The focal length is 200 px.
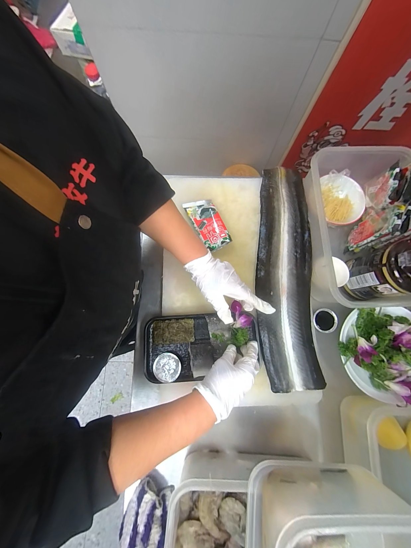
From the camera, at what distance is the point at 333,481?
0.28 metres

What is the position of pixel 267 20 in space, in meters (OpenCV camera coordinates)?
(0.191, -0.778, 0.601)

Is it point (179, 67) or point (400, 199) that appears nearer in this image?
point (400, 199)

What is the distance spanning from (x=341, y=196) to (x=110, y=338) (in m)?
0.59

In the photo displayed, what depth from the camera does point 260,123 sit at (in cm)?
94.6

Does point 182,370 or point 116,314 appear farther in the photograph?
point 182,370

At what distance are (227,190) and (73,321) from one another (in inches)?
18.11

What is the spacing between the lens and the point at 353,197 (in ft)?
1.62

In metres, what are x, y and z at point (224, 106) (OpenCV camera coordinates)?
(0.088, -0.760, 0.888)

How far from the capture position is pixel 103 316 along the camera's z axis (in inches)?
8.31

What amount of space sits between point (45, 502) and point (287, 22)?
115.8 cm

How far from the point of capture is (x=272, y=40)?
0.64m

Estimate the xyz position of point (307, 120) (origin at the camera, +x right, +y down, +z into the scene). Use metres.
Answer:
(0.483, -0.730, 0.931)

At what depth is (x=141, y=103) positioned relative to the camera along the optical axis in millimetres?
875

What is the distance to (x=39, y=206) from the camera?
6.16 inches

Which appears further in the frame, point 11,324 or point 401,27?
point 401,27

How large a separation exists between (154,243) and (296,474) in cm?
49.3

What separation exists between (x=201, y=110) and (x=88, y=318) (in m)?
1.09

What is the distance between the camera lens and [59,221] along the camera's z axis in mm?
172

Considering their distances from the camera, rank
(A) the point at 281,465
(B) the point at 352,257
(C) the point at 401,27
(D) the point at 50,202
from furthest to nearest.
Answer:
(C) the point at 401,27
(B) the point at 352,257
(A) the point at 281,465
(D) the point at 50,202

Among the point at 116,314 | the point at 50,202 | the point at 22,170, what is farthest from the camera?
the point at 116,314

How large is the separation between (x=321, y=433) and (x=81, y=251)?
0.56 meters

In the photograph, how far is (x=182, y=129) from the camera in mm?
1000
